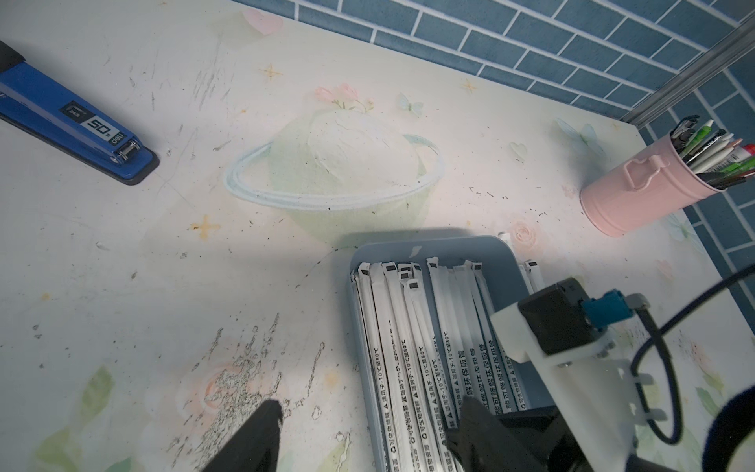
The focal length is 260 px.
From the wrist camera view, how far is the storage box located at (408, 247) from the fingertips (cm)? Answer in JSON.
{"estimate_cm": 17.8}
